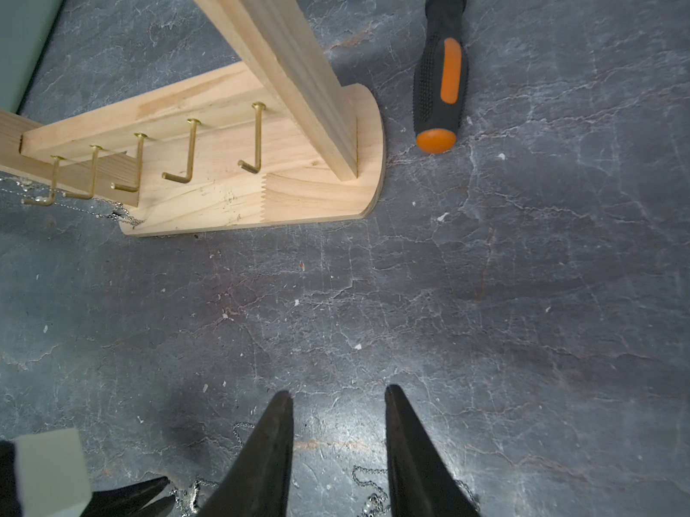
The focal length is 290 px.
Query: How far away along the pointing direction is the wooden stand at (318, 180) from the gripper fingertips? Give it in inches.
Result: 5.6 inches
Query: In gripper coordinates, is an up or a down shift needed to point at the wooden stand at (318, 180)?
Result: up
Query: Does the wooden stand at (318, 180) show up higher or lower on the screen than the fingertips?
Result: higher
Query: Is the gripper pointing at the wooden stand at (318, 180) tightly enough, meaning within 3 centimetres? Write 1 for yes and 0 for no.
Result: 0
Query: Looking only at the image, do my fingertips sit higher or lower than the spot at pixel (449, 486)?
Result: higher
